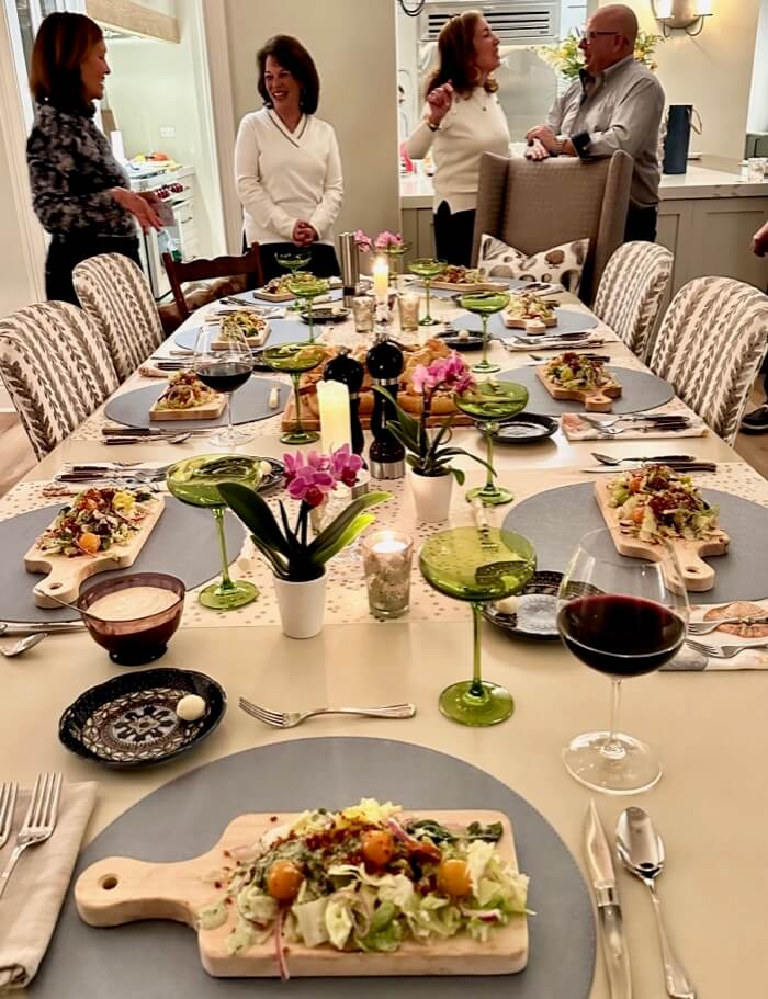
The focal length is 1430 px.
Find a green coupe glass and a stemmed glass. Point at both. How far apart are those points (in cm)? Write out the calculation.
Green coupe glass: pixel (478, 586), depth ≈ 128.6 cm
Stemmed glass: pixel (619, 648), depth ≈ 119.6 cm
Offset across the image ≈ 12.1 cm
Depth offset = 128.6 - 119.6 = 9.0 cm
Total distance = √(offset across the image² + depth offset²) = √(12.1² + 9.0²) = 15.1 cm
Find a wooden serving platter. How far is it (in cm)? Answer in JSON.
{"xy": [193, 893], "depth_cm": 108.1}
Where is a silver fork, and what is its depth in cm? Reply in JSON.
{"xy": [322, 711], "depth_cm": 131.4}
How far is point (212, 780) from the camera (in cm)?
122.5
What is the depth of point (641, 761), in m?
1.236
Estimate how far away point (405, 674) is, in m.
1.379
